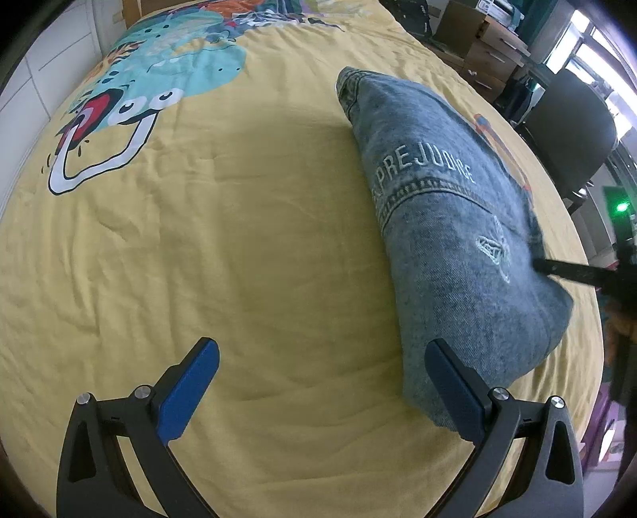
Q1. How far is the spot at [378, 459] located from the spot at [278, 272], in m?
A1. 0.173 metres.

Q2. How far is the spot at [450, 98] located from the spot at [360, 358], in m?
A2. 0.543 metres.

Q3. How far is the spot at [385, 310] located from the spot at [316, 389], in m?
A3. 0.082 metres.

